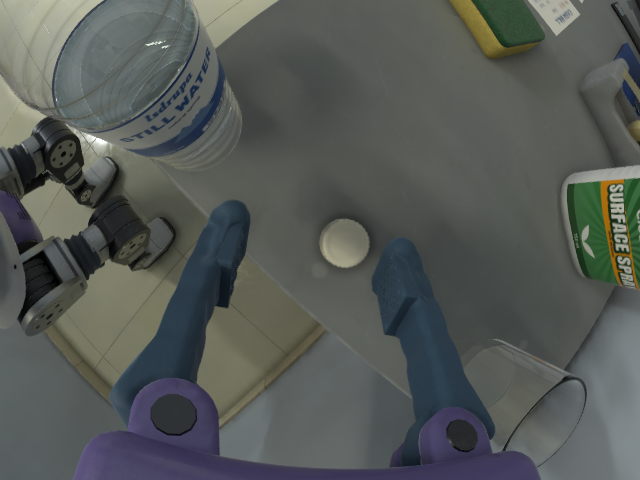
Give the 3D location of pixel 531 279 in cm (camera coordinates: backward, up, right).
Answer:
(-21.9, -3.5, 18.5)

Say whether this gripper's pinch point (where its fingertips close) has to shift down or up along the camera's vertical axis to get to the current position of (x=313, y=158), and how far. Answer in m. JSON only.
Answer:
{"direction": "up", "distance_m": 0.058}

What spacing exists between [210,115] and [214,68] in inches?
0.90

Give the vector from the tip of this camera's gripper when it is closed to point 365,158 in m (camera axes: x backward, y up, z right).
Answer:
(-0.064, 0.059, 0.033)

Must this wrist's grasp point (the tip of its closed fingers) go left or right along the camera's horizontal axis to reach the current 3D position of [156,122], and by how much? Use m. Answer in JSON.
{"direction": "left", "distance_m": 0.056}

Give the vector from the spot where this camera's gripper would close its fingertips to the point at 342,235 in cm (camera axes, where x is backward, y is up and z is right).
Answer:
(-5.3, 0.7, 1.6)

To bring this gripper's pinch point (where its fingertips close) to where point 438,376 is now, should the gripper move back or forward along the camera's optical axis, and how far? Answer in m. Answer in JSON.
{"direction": "back", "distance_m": 0.059}

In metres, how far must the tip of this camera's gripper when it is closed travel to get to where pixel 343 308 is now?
0.084

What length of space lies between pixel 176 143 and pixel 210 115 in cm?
2.0

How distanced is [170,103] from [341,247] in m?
0.131

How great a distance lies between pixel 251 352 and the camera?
1.013 m

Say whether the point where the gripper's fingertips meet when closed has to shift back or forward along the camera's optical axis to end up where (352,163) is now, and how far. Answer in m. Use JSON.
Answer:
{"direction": "forward", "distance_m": 0.063}

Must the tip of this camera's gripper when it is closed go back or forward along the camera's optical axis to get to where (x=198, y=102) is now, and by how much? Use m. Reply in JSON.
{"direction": "back", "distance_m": 0.032}

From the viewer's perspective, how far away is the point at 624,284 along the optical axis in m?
0.163

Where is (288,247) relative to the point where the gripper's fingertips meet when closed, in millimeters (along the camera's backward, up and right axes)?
(-63, -1, -18)

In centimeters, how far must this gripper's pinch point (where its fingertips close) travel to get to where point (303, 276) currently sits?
6.9

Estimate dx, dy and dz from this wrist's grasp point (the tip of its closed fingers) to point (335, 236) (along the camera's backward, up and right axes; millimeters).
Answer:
(-53, 6, 12)

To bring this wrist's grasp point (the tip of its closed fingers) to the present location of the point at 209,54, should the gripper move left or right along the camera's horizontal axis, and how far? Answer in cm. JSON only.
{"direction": "left", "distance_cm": 4.0}

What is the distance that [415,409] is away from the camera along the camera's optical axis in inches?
3.16

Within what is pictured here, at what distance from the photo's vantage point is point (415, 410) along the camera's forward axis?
0.263ft
